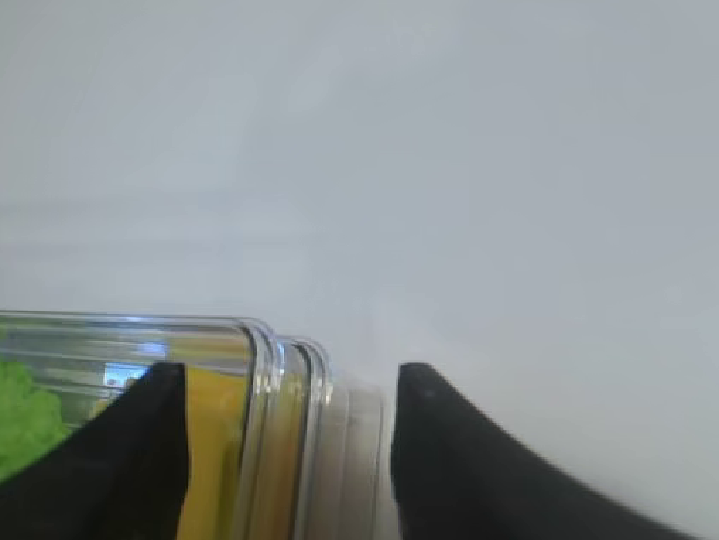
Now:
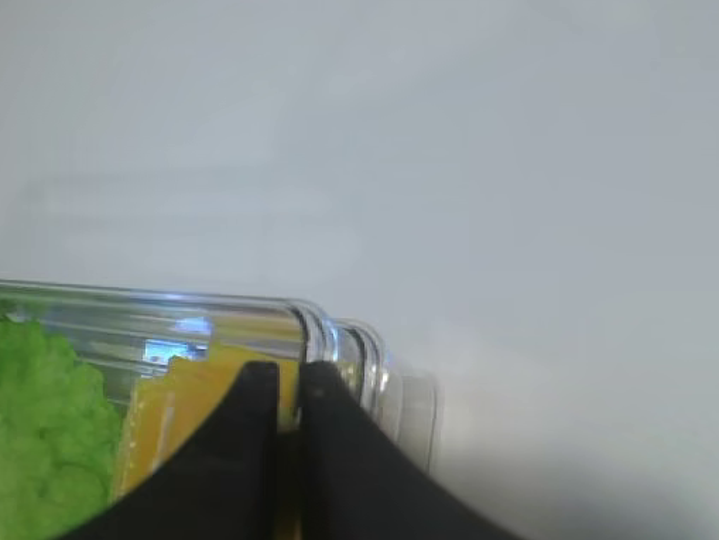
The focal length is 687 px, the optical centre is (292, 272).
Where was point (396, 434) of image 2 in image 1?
[342, 445]
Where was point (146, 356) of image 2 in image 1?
[103, 380]
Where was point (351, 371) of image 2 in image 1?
[298, 385]
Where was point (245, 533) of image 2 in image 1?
on the gripper
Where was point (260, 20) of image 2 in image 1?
[209, 53]
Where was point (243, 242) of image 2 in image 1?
[197, 266]
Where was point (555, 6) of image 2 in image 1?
[481, 40]
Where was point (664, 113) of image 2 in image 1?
[580, 139]
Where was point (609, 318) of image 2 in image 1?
[537, 329]
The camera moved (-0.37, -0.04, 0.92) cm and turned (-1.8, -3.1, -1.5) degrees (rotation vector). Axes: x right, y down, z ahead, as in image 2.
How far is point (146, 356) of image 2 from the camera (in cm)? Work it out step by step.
Same point in image 1: (103, 380)
Lens distortion: small
Without the rotation = (103, 380) rotated by (1.8, 3.1, 1.5) degrees = (141, 352)
Shift in x = 141 - 146 = -5 px, too small to triangulate
Estimated depth: about 21.3 cm
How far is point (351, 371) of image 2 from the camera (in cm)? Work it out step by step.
Same point in image 1: (298, 385)
Lens distortion: small
Without the rotation = (298, 385) rotated by (1.8, 3.1, 1.5) degrees = (332, 364)
Shift in x = 332 - 351 = -19 px
Pixels from centre = 332 - 292 = 40 px
Depth = (focal length * move right - pixels from centre * move ahead) / shift = (687 * (-0.37) - 40 * 0.92) / (-19) = (-254.19 - 36.8) / (-19) = -290.99 / (-19) = 15.3 cm
